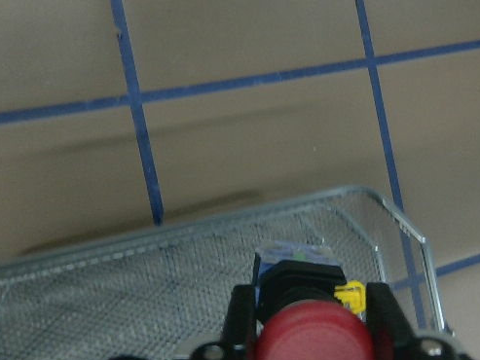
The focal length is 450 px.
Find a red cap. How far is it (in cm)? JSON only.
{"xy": [314, 342], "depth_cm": 13.4}
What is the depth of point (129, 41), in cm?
40.0
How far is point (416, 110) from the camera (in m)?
0.49
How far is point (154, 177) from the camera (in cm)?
40.2
